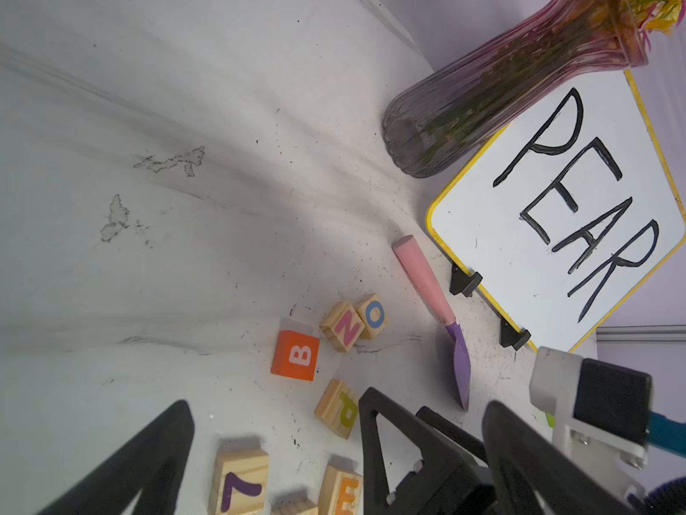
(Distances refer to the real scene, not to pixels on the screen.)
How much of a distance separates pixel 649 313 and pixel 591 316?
1.443 ft

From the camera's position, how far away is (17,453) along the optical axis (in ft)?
0.44

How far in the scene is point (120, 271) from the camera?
171mm

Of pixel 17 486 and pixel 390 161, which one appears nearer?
pixel 17 486

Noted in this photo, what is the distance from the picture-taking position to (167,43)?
0.21 meters

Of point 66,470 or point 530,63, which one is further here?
point 530,63

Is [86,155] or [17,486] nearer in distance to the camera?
[17,486]

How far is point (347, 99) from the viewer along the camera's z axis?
32.9 centimetres

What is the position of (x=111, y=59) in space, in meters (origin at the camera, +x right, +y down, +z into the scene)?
(-0.153, -0.123, 0.188)

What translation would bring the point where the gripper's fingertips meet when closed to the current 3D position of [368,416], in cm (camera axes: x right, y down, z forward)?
(1.7, 4.7, 9.3)

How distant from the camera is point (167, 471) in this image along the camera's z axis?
0.270ft

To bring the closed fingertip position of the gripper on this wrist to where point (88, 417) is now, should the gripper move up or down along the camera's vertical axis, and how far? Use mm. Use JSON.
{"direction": "down", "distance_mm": 29}

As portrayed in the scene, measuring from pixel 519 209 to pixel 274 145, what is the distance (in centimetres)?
30.1

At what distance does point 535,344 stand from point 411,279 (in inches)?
10.17

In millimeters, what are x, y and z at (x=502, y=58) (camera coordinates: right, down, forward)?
(146, -170, 262)

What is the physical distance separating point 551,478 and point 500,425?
20 mm

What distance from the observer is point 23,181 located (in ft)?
0.50

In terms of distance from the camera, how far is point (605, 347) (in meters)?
0.79

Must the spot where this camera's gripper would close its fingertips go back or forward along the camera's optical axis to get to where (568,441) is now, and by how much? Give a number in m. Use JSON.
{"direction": "forward", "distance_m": 0.042}

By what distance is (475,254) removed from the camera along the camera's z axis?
0.37 meters

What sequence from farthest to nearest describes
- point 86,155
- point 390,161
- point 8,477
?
point 390,161 > point 86,155 > point 8,477

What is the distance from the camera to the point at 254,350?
21.0cm

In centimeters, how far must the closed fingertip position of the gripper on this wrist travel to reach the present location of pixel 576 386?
12.7

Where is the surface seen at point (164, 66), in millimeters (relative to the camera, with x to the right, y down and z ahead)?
(-131, -131, 209)

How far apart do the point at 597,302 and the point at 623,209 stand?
0.13 metres

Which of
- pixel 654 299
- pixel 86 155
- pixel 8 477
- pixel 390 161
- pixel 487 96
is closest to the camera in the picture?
pixel 8 477

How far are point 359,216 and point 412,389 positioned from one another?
17.9 cm
